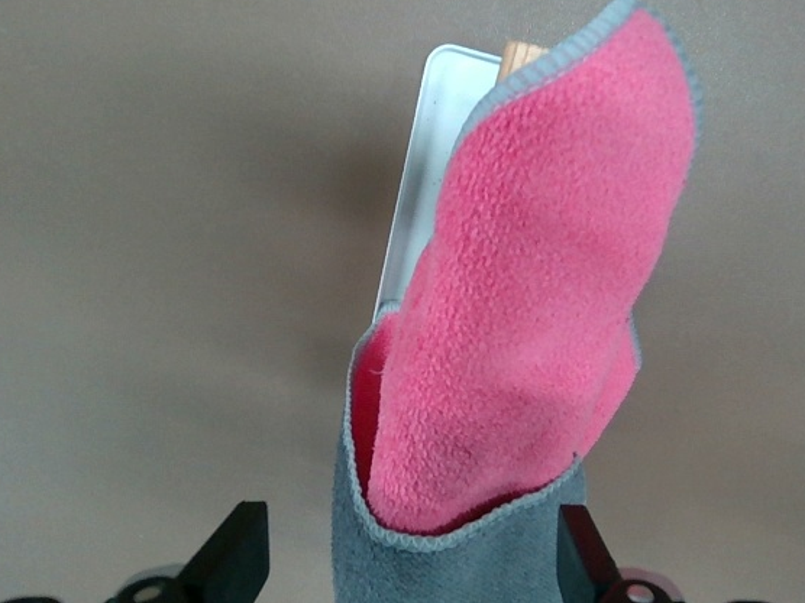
**open gripper how much for the pink cloth at [497, 375]?**
Best guess: 59 millimetres.

